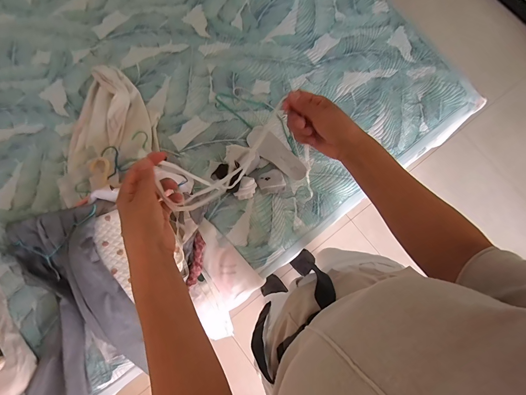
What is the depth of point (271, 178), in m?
0.948
